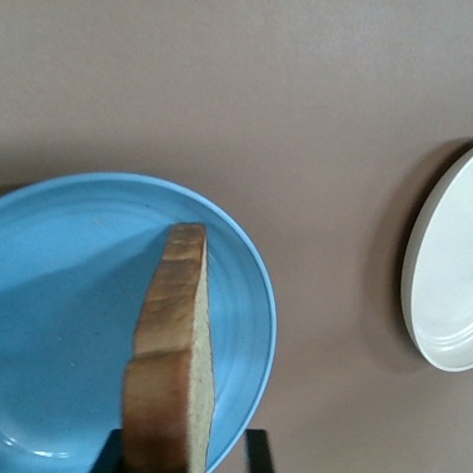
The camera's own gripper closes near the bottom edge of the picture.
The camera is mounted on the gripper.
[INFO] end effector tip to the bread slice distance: 5.2 centimeters
